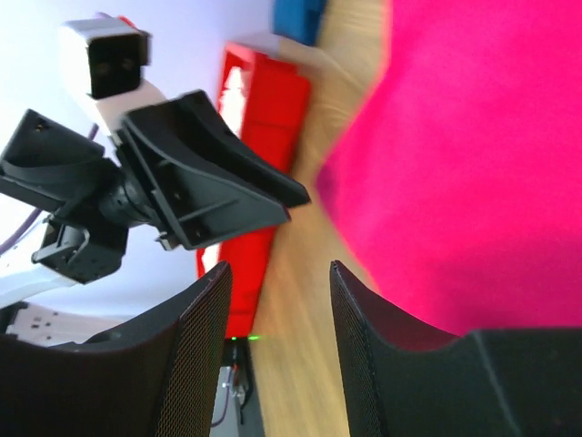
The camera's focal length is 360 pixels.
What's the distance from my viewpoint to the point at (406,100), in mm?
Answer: Estimated at 243 mm.
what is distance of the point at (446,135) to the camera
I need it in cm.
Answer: It's about 20.5 cm away.
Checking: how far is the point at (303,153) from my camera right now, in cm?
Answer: Around 42.7 cm.
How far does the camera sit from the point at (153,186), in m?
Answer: It's 0.241 m away.
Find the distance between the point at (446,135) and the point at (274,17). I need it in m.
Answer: About 0.399 m apart.
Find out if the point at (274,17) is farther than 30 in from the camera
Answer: no
